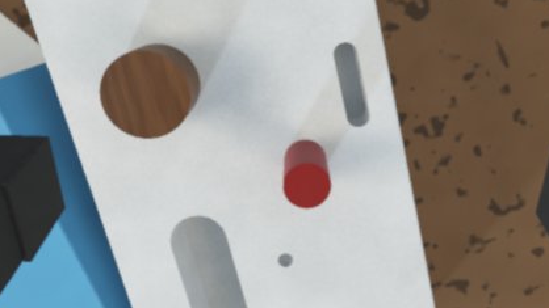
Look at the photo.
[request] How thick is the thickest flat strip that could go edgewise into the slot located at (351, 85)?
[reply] 0.7 centimeters
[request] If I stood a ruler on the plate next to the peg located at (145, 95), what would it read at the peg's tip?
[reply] 1.6 centimeters
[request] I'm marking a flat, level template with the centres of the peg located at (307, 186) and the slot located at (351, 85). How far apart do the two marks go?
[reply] 2.7 centimeters
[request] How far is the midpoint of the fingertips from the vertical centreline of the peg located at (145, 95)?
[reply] 4.1 centimeters
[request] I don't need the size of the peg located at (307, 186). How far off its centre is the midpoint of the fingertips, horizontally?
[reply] 2.0 centimeters
